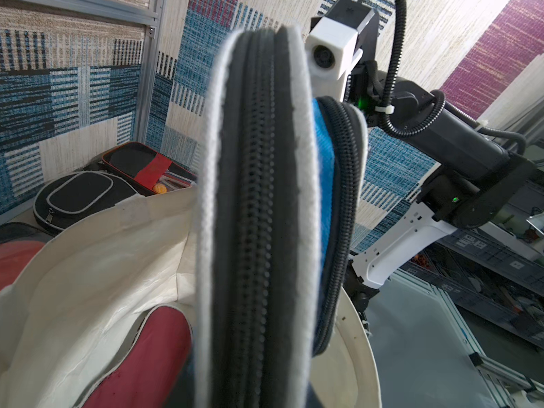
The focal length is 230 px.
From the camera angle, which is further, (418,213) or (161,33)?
(161,33)

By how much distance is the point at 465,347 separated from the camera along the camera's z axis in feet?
2.512

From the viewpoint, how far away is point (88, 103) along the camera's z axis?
20.19 inches

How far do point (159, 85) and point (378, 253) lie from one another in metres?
0.766

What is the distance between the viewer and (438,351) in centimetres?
69.6

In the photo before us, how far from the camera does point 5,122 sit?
1.144ft

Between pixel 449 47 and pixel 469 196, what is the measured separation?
37.9cm

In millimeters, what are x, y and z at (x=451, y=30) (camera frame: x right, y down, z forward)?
(399, -367, 566)

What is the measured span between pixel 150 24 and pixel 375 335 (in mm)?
981

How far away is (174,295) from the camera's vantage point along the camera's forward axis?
1.177ft

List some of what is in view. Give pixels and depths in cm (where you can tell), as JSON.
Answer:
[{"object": "red band", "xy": [152, 167]}, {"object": "maroon cover", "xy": [145, 353], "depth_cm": 29.7}, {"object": "black cover", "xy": [80, 201], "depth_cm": 44.3}]

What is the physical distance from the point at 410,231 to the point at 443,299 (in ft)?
2.016

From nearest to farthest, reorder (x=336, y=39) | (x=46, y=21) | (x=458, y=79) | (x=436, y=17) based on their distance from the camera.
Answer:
(x=336, y=39) < (x=46, y=21) < (x=436, y=17) < (x=458, y=79)

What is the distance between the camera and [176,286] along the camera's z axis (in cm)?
35.7

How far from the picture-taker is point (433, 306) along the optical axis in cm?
84.8

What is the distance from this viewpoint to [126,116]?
0.677 meters

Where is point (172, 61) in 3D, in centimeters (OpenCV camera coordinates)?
(-30.7, -40.9, 65.4)

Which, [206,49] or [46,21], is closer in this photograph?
[46,21]
